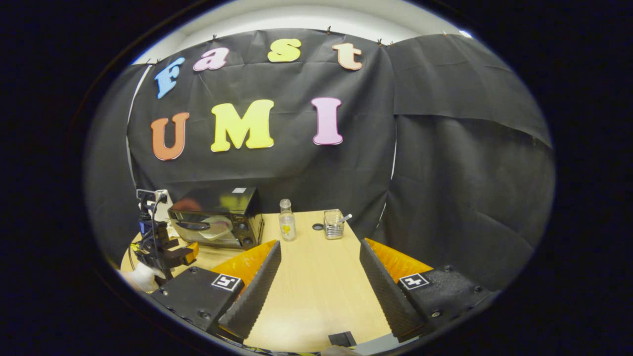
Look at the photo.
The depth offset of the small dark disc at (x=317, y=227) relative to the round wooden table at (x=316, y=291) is 12.8 inches.
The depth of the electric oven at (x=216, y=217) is 17.9 inches.
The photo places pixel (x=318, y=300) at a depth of 12.6 inches.
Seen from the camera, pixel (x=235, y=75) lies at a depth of 23.8 inches.
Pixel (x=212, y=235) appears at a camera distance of 18.3 inches.
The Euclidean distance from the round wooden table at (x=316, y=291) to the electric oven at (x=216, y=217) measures 16.6 inches.
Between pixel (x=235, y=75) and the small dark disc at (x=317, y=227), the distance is 40.5 inches.
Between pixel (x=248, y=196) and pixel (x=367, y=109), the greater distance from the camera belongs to pixel (x=367, y=109).
